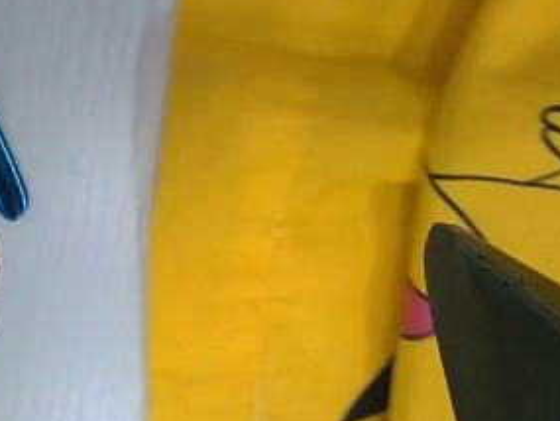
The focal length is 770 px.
Next, the distance between pixel (103,362) and pixel (281,351). Answer in cm. Tell me briefly. 6 cm or so.
What's the z-distance of pixel (103,362) from the camera? Answer in cm. Tell me briefly. Roughly 28 cm.
How far away from the viewer does pixel (144,113) sit? Answer in cm. Tell me briefly. Approximately 24 cm.
What depth does the camera see pixel (226,67) at? Answer in cm. Tell me briefly. 24 cm or so.
What distance separates pixel (515,16) from the camera? Answer in cm. Tell me briefly. It's roughly 24 cm from the lens.
Camera distance of pixel (421,231)? Answer in cm. Tell me briefly. Roughly 26 cm.
For the log: distance between pixel (226,67) and pixel (144,113)? Answer in cm. Tell me briefly. Looks like 3 cm.
What depth would a depth sensor at the camera report for pixel (553,221)? Answer in cm. Tell me briefly. Looks like 26 cm.
